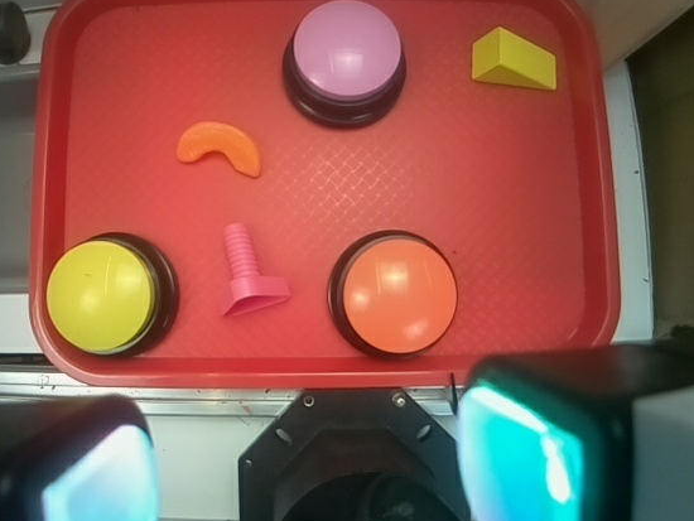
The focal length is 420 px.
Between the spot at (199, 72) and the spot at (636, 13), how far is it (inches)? roughly 12.5 in
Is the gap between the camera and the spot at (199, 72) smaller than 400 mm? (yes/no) yes
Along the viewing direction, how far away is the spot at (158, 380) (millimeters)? roughly 266 mm
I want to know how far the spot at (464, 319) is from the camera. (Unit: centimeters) roughly 29.9 cm
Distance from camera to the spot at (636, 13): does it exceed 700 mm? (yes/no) no
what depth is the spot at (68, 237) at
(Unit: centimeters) roughly 28.1 cm
